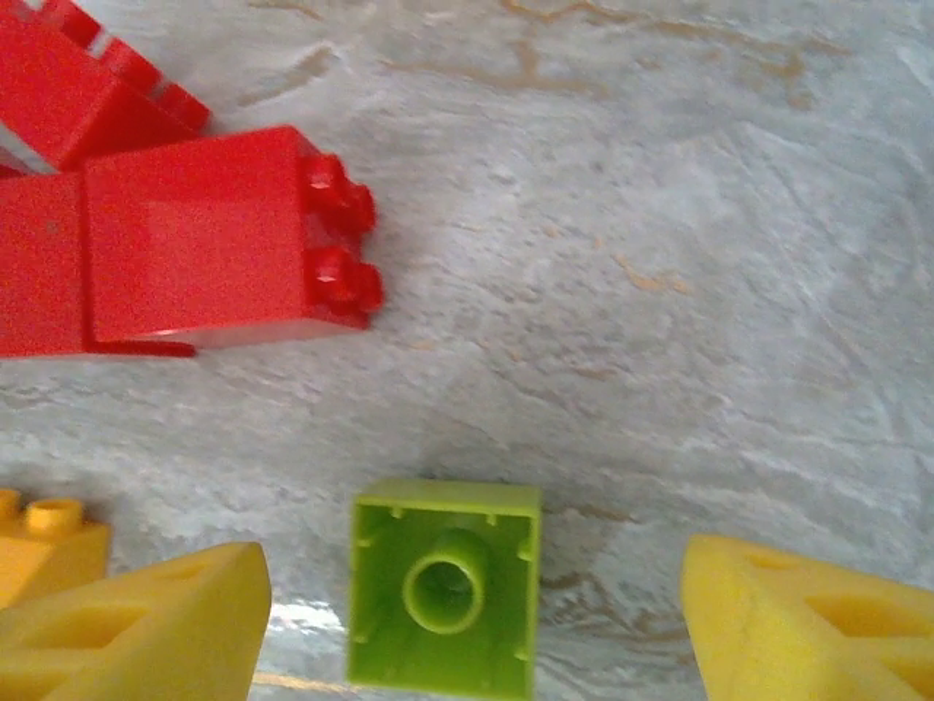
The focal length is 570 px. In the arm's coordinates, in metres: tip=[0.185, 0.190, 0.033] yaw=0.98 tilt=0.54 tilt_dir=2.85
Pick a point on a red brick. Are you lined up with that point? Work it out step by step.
Red brick: at (221, 241)
Where the gripper would land: (484, 551)
Error right in the picture ~ -0.038 m
Error up in the picture ~ 0.054 m
Picture right, in the arm's axes = (cos(yaw), sin(yaw)) = (cos(0.98), sin(0.98)) = (0.557, 0.830)
Picture up, in the arm's axes = (-sin(yaw), cos(yaw)) = (-0.830, 0.557)
Move = error right * picture right + error up * picture up = -0.038 * (0.557, 0.830) + 0.054 * (-0.830, 0.557) = (-0.066, -0.001) m
New position = tip + move = (0.185, 0.190) + (-0.066, -0.001) = (0.119, 0.189) m
Distance to move = sqrt((-0.066)**2 + (-0.001)**2) = 0.066 m
Lined up (within 0.02 m)? 0.066 >= 0.02, so no
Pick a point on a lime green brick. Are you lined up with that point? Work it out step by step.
Lime green brick: at (445, 602)
Where the gripper would land: (484, 551)
Error right in the picture ~ -0.008 m
Error up in the picture ~ -0.010 m
Picture right, in the arm's axes = (cos(yaw), sin(yaw)) = (cos(0.98), sin(0.98)) = (0.557, 0.830)
Picture up, in the arm's axes = (-sin(yaw), cos(yaw)) = (-0.830, 0.557)
Move = error right * picture right + error up * picture up = -0.008 * (0.557, 0.830) + (-0.010) * (-0.830, 0.557) = (0.004, -0.012) m
New position = tip + move = (0.185, 0.190) + (0.004, -0.012) = (0.189, 0.178) m
Distance to move = sqrt(0.004**2 + (-0.012)**2) = 0.013 m
Lined up (within 0.02 m)? 0.013 < 0.02, so yes
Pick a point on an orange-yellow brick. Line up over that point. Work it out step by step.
Orange-yellow brick: at (44, 545)
Where the gripper would land: (484, 551)
Error right in the picture ~ -0.089 m
Error up in the picture ~ -0.001 m
Picture right, in the arm's axes = (cos(yaw), sin(yaw)) = (cos(0.98), sin(0.98)) = (0.557, 0.830)
Picture up, in the arm's axes = (-sin(yaw), cos(yaw)) = (-0.830, 0.557)
Move = error right * picture right + error up * picture up = -0.089 * (0.557, 0.830) + (-0.001) * (-0.830, 0.557) = (-0.049, -0.074) m
New position = tip + move = (0.185, 0.190) + (-0.049, -0.074) = (0.136, 0.116) m
Distance to move = sqrt((-0.049)**2 + (-0.074)**2) = 0.089 m
Already lined up (within 0.02 m)? 0.089 >= 0.02, so no
